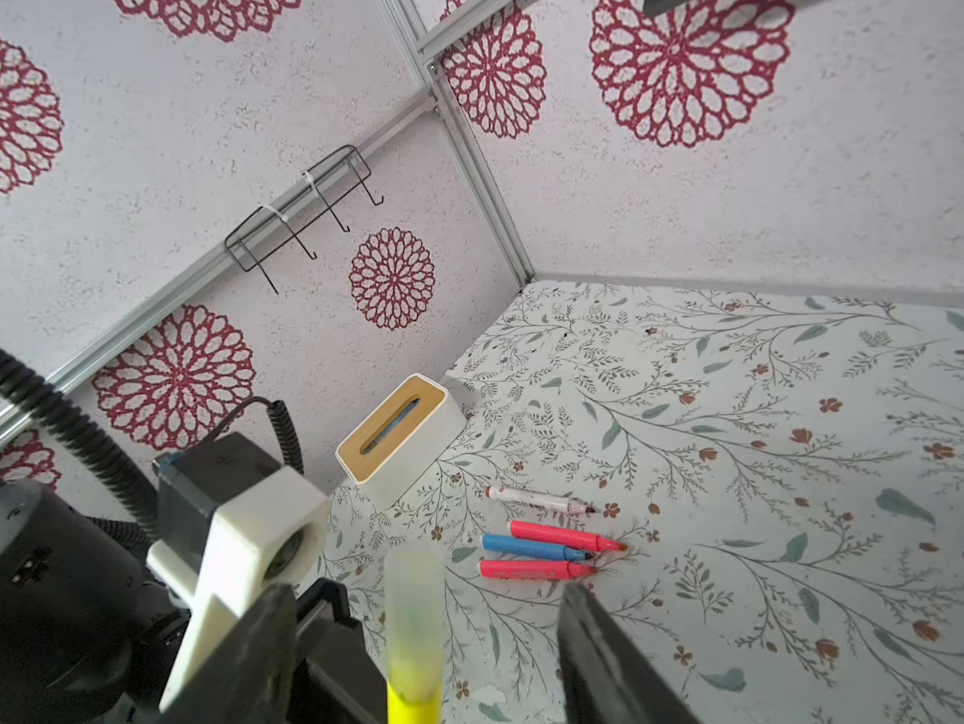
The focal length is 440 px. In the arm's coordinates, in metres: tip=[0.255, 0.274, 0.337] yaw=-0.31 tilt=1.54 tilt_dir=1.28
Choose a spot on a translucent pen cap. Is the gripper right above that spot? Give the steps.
Translucent pen cap: pixel (415, 614)
Where the gripper would land: below the picture
Gap right in the picture ~ -0.010 m
Gap up in the picture ~ 0.009 m
Picture right, in the arm's axes = (cos(yaw), sin(yaw)) = (cos(-0.31), sin(-0.31)) = (0.952, -0.305)
Picture up, in the arm's axes = (-sin(yaw), cos(yaw)) = (0.305, 0.952)
Move = gap right * picture right + gap up * picture up = -0.010 * (0.952, -0.305) + 0.009 * (0.305, 0.952) = (-0.007, 0.012) m
Target = tip + move = (0.255, 0.274) + (-0.007, 0.012) = (0.248, 0.286) m
Length of the move = sqrt((-0.007)**2 + 0.012**2) = 0.014 m
Lined up (within 0.02 m)? 0.014 < 0.02, so yes
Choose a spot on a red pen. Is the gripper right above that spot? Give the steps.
Red pen: pixel (564, 537)
Where the gripper would land: below the picture
Gap right in the picture ~ -0.021 m
Gap up in the picture ~ 0.240 m
Picture right, in the arm's axes = (cos(yaw), sin(yaw)) = (cos(-0.31), sin(-0.31)) = (0.952, -0.305)
Picture up, in the arm's axes = (-sin(yaw), cos(yaw)) = (0.305, 0.952)
Move = gap right * picture right + gap up * picture up = -0.021 * (0.952, -0.305) + 0.240 * (0.305, 0.952) = (0.053, 0.235) m
Target = tip + move = (0.255, 0.274) + (0.053, 0.235) = (0.308, 0.509) m
Length of the move = sqrt(0.053**2 + 0.235**2) = 0.241 m
Lined up (within 0.02 m)? 0.241 >= 0.02, so no
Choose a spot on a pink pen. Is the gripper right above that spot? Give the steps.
Pink pen: pixel (533, 570)
Where the gripper would land: below the picture
Gap right in the picture ~ -0.059 m
Gap up in the picture ~ 0.220 m
Picture right, in the arm's axes = (cos(yaw), sin(yaw)) = (cos(-0.31), sin(-0.31)) = (0.952, -0.305)
Picture up, in the arm's axes = (-sin(yaw), cos(yaw)) = (0.305, 0.952)
Move = gap right * picture right + gap up * picture up = -0.059 * (0.952, -0.305) + 0.220 * (0.305, 0.952) = (0.011, 0.227) m
Target = tip + move = (0.255, 0.274) + (0.011, 0.227) = (0.266, 0.501) m
Length of the move = sqrt(0.011**2 + 0.227**2) = 0.227 m
Lined up (within 0.02 m)? 0.227 >= 0.02, so no
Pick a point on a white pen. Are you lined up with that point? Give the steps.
White pen: pixel (538, 499)
Where the gripper would land: below the picture
Gap right in the picture ~ -0.035 m
Gap up in the picture ~ 0.290 m
Picture right, in the arm's axes = (cos(yaw), sin(yaw)) = (cos(-0.31), sin(-0.31)) = (0.952, -0.305)
Picture up, in the arm's axes = (-sin(yaw), cos(yaw)) = (0.305, 0.952)
Move = gap right * picture right + gap up * picture up = -0.035 * (0.952, -0.305) + 0.290 * (0.305, 0.952) = (0.055, 0.287) m
Target = tip + move = (0.255, 0.274) + (0.055, 0.287) = (0.310, 0.561) m
Length of the move = sqrt(0.055**2 + 0.287**2) = 0.292 m
Lined up (within 0.02 m)? 0.292 >= 0.02, so no
